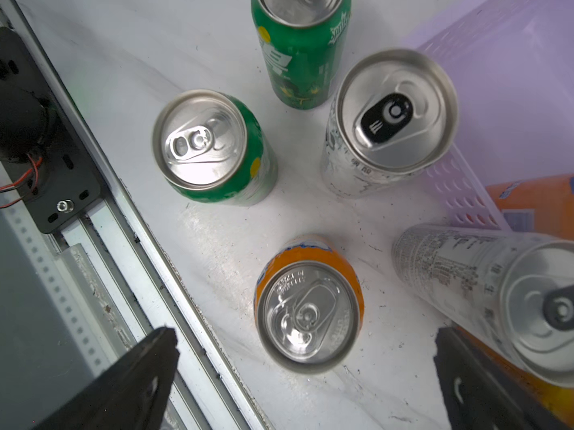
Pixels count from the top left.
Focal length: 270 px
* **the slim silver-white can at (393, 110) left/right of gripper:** right
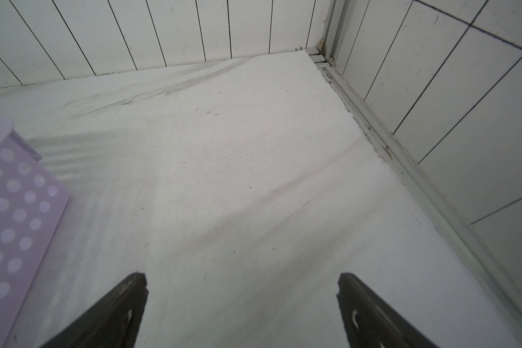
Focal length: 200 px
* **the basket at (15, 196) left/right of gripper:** left
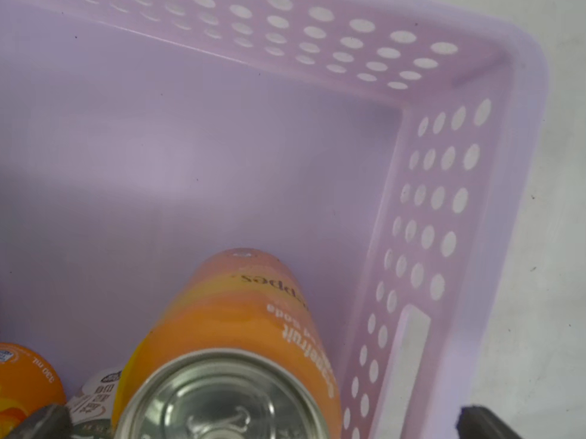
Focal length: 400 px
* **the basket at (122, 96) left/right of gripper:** left
